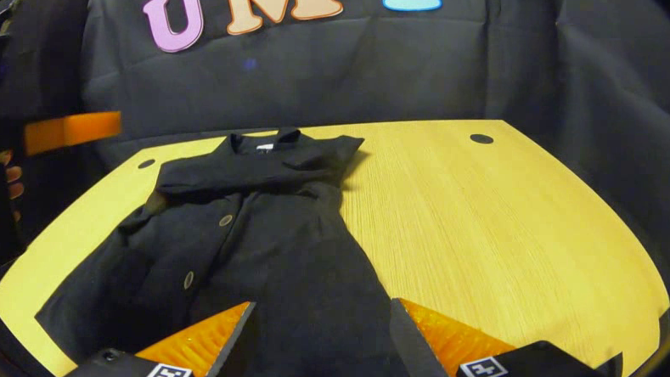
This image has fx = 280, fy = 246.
**What's the z-distance of the buttoned garment seen at column 254, row 257 from the camera?
A. 45.0 centimetres B. 27.8 centimetres C. 17.2 centimetres D. 10.7 centimetres**
B

**Tell me if the yellow wooden table seen at column 500, row 232 is nearer to the camera than 13 centimetres.
A. No B. Yes**
A

**Who's closer to the camera, the spot at pixel column 328, row 237 or the spot at pixel column 422, row 119?
A. the spot at pixel column 328, row 237 B. the spot at pixel column 422, row 119**
A

